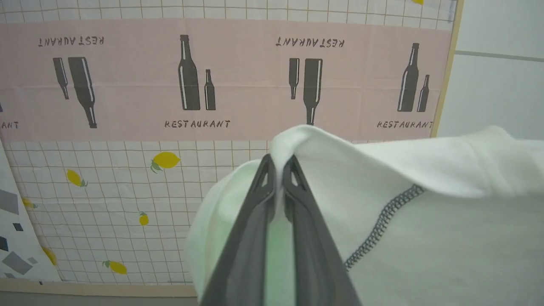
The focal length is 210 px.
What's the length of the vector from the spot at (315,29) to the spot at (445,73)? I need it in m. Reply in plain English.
About 0.395 metres apart.
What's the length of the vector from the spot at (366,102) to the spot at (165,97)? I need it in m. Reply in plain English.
About 0.547 metres apart.
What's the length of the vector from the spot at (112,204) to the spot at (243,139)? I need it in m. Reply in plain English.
About 0.461 metres apart.
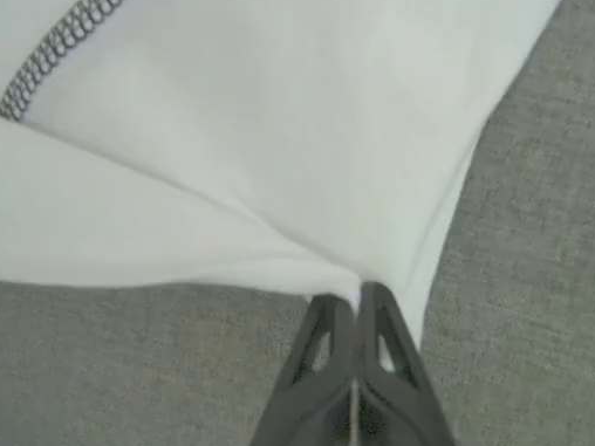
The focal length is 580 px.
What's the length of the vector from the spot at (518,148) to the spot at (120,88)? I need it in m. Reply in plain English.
About 0.082 metres apart.
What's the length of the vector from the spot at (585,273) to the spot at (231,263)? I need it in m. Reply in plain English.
About 0.068 metres apart.
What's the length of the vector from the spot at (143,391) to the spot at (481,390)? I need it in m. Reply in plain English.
About 0.077 metres apart.
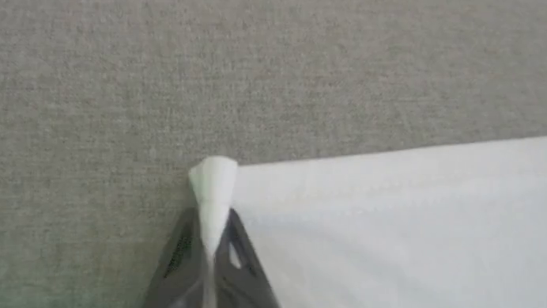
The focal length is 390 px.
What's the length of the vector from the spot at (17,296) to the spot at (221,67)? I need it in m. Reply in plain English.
About 0.080 metres apart.
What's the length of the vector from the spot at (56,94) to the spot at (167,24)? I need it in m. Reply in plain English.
About 0.038 metres apart.
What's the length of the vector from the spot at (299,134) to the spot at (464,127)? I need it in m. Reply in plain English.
About 0.053 metres apart.
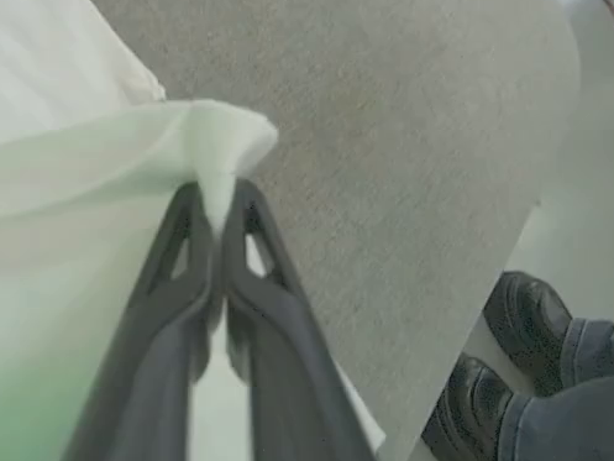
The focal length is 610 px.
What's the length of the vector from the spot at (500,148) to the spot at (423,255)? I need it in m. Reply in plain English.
About 0.113 metres apart.
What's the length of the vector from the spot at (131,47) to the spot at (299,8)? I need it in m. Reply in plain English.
About 0.103 metres apart.
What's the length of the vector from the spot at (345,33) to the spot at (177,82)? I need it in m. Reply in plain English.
About 0.116 metres apart.
